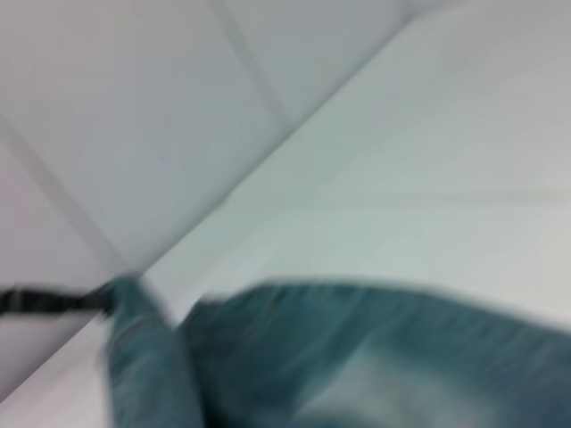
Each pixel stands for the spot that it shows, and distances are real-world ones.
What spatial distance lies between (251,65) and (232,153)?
0.132 m

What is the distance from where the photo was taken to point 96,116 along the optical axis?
0.704 m

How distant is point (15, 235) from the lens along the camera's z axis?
0.685 m

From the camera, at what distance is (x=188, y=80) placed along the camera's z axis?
0.756 meters

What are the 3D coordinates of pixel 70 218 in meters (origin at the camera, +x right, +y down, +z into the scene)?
(-0.291, 0.005, 0.715)

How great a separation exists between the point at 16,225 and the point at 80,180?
9.4 cm

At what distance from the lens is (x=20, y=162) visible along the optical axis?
0.670 m

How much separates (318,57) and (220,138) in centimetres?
20.7

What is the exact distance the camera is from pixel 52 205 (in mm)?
700

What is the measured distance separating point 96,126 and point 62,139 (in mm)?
45

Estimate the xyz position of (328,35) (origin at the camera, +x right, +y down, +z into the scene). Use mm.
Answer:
(59, -284, 854)

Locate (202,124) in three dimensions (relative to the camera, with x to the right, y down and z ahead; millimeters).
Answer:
(-128, -131, 780)

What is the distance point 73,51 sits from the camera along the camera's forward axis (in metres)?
0.673

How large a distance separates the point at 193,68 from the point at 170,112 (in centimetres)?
6.9

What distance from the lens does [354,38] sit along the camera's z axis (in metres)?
0.881

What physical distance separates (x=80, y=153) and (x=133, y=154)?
67 millimetres

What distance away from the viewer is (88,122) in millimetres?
700

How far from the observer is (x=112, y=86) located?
0.706m
